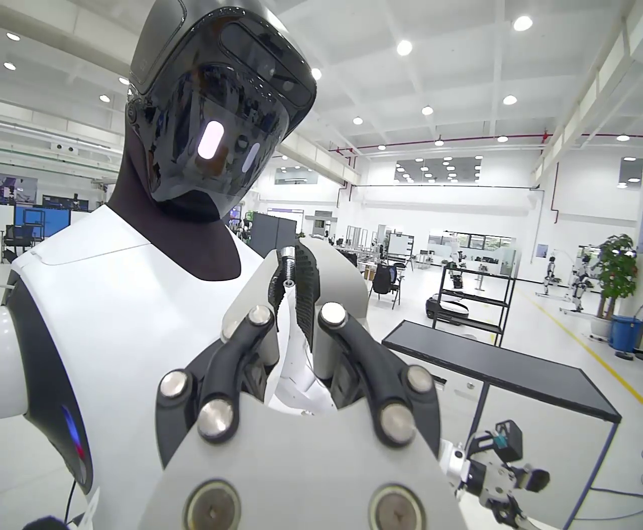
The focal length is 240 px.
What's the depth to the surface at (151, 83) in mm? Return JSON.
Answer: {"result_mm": 204}
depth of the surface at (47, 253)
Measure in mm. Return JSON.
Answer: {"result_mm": 212}
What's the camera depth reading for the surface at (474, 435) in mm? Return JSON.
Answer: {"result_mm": 420}
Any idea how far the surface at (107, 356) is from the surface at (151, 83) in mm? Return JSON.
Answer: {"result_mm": 235}
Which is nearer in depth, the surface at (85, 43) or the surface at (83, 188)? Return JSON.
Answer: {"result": "surface at (85, 43)"}
